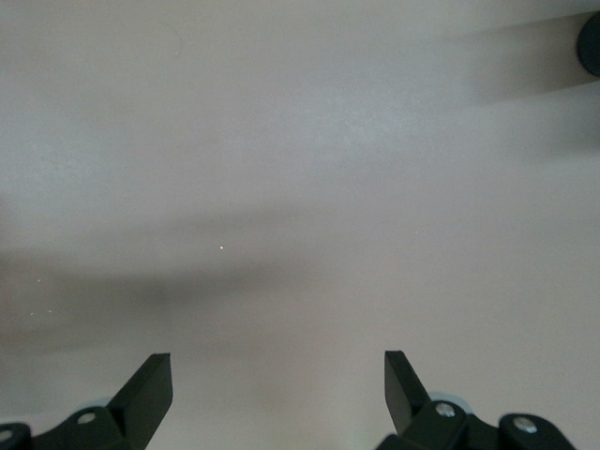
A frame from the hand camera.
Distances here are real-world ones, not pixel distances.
**Between the point at (375, 182) and the point at (72, 293), how far is it?**
Around 534 millimetres

**For this photo, is the point at (557, 404) or the point at (352, 16) closer to the camera?**
The point at (352, 16)

**please estimate depth for the point at (503, 304)**
Around 596 millimetres

**What's the camera depth reading for the point at (194, 188)?**
Around 571 millimetres

**Tell me how far it is between the point at (375, 380) and the point at (557, 404).**
Around 322 millimetres

**Distance of the point at (72, 293) from the lens?**
Around 606 millimetres

**need distance the point at (194, 188) to the point at (352, 16)**
Around 348 millimetres

